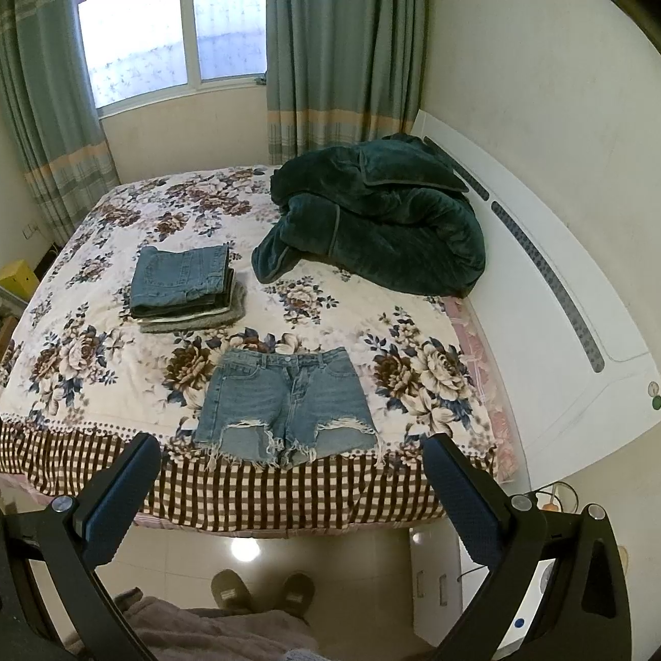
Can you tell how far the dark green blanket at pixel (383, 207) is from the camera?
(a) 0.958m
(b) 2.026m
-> (a) 0.958m
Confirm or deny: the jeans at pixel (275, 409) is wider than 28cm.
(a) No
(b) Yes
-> (b) Yes
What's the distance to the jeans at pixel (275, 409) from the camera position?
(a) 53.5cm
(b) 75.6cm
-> (b) 75.6cm
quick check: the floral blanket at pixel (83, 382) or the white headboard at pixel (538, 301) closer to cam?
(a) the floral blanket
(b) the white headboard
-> (b) the white headboard
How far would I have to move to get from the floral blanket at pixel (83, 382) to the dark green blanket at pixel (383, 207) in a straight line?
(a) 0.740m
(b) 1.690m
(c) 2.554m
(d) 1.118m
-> (d) 1.118m
